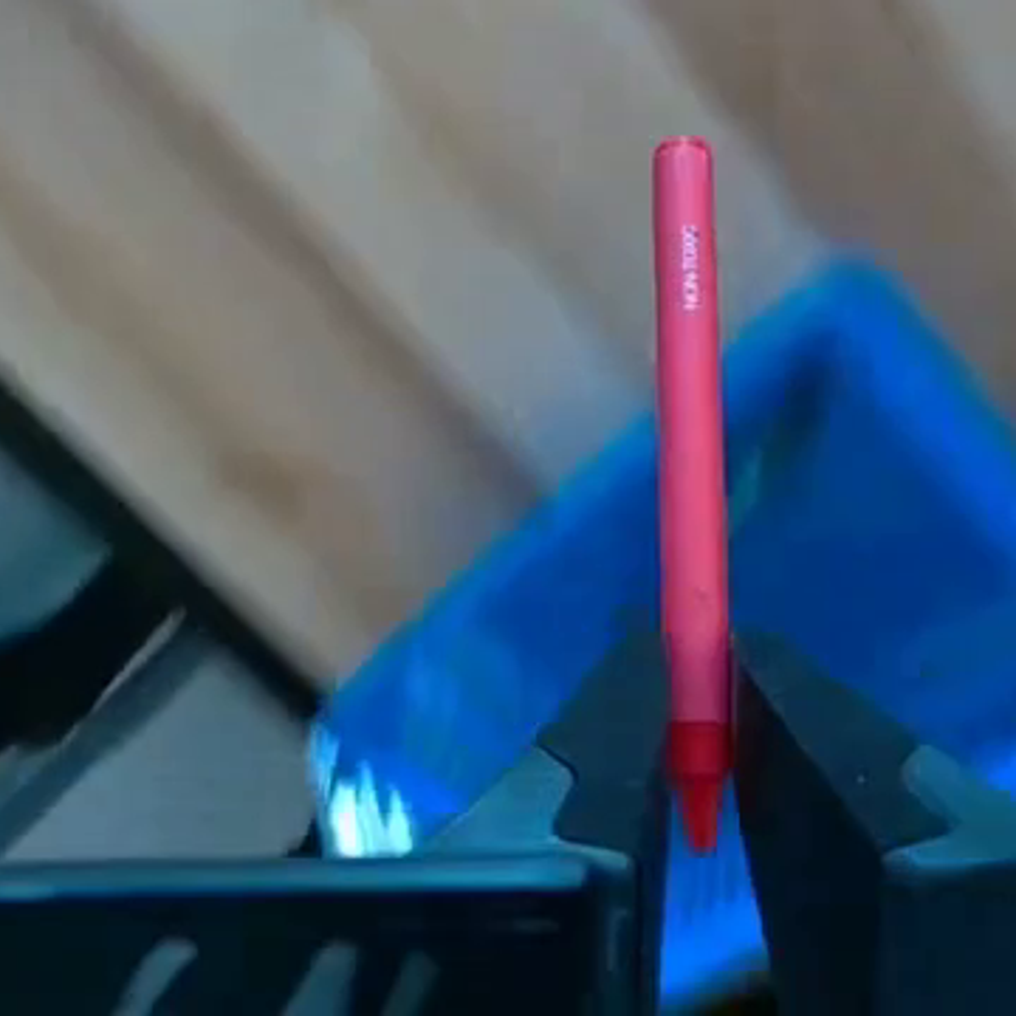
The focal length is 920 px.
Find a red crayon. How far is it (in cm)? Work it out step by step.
Pixel: (695, 531)
Endpoints: (679, 139), (703, 850)
Span in the image = √((703 − 679)² + (850 − 139)²) = 711 px
True span ≈ 8.1 cm
Distance from the camera = focal length × true span ÷ span in the image = 920 × 8.1 ÷ 711 = 10.5 cm
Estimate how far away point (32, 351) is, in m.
0.240
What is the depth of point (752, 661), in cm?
9.4
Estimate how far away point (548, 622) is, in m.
0.245
